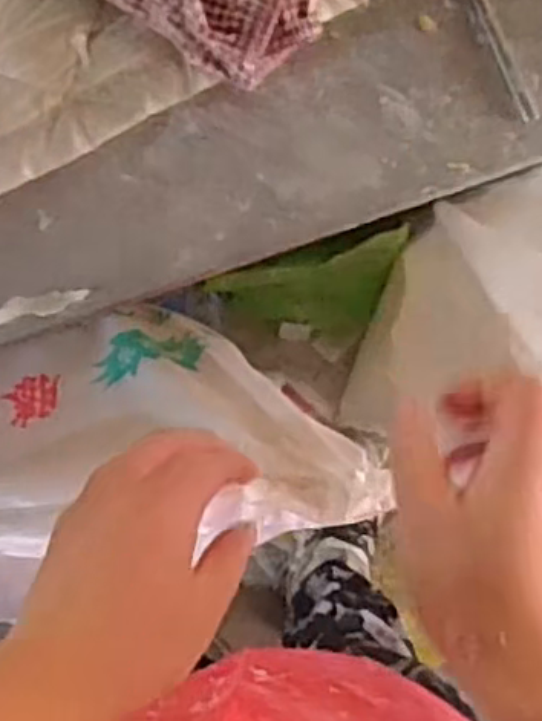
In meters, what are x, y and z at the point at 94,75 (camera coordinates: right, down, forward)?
(-0.080, -0.129, 0.416)

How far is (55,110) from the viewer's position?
1.369 ft

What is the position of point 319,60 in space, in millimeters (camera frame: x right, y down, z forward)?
(22, -138, 427)

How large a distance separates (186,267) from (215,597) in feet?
0.47

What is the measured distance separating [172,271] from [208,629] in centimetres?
15.3

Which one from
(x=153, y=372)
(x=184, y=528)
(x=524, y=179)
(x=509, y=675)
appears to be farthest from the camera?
(x=524, y=179)

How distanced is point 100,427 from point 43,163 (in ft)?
0.81

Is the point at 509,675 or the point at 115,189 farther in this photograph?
the point at 115,189

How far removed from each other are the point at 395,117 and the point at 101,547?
0.23 metres

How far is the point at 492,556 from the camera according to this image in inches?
13.60

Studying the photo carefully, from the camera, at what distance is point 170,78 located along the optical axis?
1.367ft

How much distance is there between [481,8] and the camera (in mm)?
421

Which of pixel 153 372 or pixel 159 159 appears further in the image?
pixel 153 372

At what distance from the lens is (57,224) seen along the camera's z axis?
42.7cm

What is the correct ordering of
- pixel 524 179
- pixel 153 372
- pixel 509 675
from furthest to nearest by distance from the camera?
pixel 524 179 → pixel 153 372 → pixel 509 675

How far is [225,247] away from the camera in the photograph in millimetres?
427

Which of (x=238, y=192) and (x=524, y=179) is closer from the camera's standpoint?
(x=238, y=192)

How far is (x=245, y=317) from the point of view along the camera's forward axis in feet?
4.05

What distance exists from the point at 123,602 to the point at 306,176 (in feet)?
0.66

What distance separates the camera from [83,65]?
41.5cm

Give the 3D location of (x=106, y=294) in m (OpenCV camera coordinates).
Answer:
(-0.076, -0.030, 0.431)

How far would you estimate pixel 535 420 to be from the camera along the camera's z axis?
1.206ft
